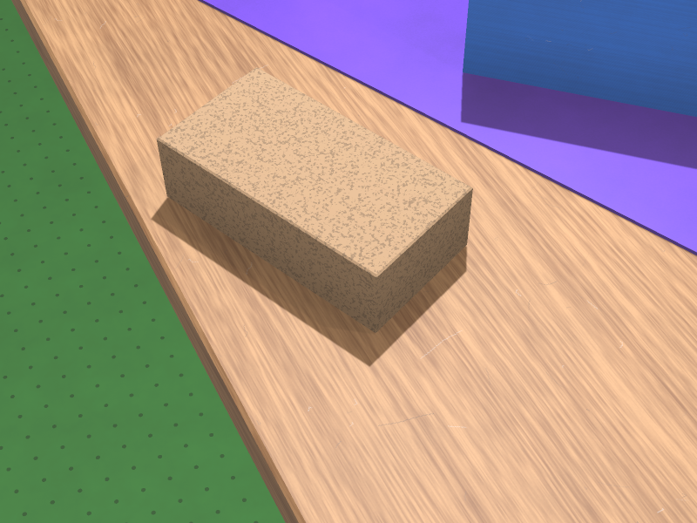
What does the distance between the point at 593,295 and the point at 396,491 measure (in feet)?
0.419

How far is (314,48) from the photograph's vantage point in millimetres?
592

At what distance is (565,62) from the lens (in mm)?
554

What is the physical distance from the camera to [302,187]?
0.474 metres

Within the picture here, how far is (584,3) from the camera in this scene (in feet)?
1.726

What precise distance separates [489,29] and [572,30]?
41 millimetres

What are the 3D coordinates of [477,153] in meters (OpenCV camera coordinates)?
(0.062, -0.052, 0.541)

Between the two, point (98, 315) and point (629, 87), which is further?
point (98, 315)

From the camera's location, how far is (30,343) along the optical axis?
56.01 inches

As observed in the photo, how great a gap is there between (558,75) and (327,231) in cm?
17.3

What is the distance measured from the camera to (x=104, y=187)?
1604 millimetres

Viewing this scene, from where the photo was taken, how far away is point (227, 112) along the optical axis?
0.506 meters

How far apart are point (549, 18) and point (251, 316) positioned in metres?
0.204

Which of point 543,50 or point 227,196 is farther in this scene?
point 543,50

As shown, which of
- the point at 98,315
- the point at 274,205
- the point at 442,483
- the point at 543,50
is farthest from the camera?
the point at 98,315

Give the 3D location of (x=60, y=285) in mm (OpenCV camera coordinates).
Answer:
(-379, 32, 1485)

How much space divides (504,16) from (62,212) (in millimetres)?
1133

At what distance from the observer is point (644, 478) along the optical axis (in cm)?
42.4

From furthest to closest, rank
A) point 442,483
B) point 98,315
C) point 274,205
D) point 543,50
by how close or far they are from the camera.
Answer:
point 98,315 → point 543,50 → point 274,205 → point 442,483

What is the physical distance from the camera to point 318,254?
462mm

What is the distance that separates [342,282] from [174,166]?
0.098m

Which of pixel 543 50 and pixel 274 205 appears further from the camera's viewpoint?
pixel 543 50

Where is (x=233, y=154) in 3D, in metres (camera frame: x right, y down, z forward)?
(-0.049, -0.046, 0.488)
